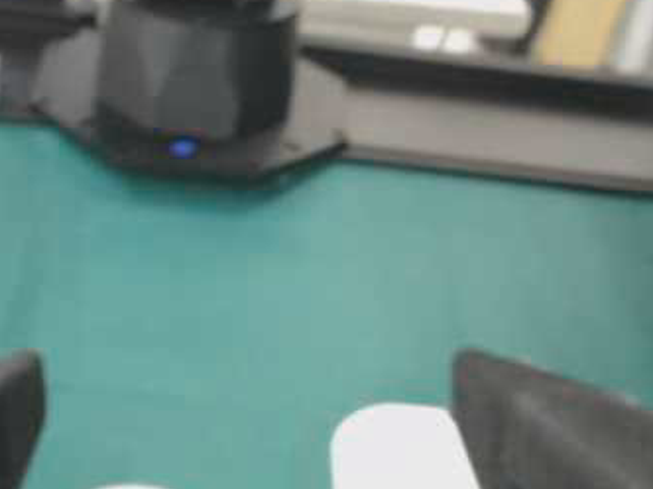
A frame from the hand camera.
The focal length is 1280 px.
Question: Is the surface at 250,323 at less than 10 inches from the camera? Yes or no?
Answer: No

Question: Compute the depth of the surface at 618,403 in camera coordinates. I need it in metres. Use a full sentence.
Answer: Seen from the camera, the surface at 618,403 lies at a depth of 0.126 metres.

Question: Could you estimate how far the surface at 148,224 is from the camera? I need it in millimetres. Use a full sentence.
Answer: The surface at 148,224 is at a depth of 712 millimetres.

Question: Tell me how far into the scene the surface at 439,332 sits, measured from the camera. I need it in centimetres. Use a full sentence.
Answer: Looking through the camera, the surface at 439,332 is about 67.0 centimetres away.

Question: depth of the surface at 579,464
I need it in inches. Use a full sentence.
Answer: From the viewpoint of this photo, the surface at 579,464 is 4.9 inches away.

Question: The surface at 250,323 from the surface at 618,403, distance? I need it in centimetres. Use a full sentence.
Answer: From the surface at 250,323 to the surface at 618,403 it is 52.9 centimetres.

